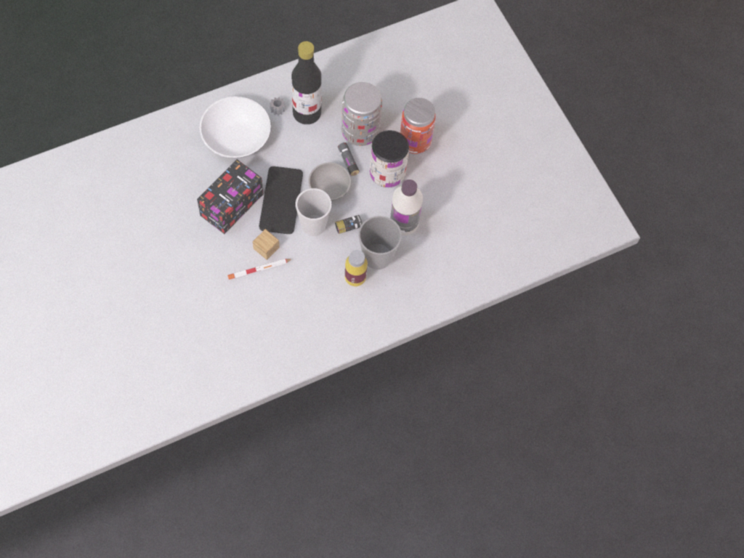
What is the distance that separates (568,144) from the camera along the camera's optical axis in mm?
2524

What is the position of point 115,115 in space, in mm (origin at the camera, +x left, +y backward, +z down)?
(710, -3358, -452)

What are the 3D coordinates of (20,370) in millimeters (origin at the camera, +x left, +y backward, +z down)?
(659, -2272, 171)

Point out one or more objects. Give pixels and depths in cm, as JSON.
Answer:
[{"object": "can", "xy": [389, 158], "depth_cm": 236.5}, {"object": "phone", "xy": [280, 200], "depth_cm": 243.3}]

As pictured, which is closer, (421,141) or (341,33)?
(421,141)

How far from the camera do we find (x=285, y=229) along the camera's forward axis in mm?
2407

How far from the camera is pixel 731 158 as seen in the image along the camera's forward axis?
3.39 meters

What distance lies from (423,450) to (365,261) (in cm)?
83.7

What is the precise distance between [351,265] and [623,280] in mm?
1154

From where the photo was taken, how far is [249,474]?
2960 millimetres

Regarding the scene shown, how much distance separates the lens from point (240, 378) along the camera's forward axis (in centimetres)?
228.3

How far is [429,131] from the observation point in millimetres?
2430

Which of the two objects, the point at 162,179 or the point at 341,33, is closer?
the point at 162,179

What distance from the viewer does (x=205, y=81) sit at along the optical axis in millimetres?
3417

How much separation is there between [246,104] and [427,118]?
382mm

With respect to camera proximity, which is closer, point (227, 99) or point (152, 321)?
point (152, 321)

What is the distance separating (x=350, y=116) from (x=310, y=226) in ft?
0.78

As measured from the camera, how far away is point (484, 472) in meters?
2.99
